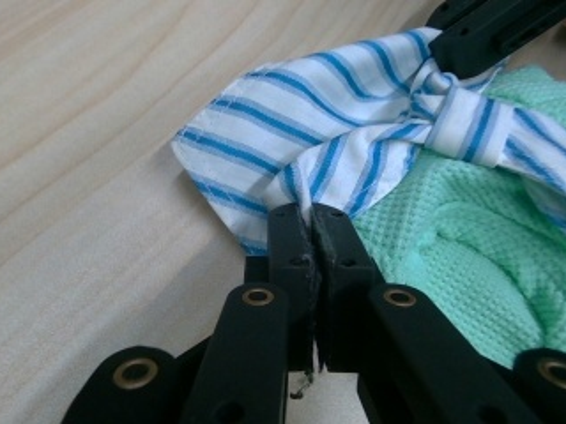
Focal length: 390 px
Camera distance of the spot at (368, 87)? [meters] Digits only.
0.138
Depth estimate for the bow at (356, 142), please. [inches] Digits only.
4.0
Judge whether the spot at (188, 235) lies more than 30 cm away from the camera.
nope
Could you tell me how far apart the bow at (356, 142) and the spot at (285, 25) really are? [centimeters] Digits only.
8.3
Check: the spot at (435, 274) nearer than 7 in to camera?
yep
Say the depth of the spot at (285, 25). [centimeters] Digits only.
15.8
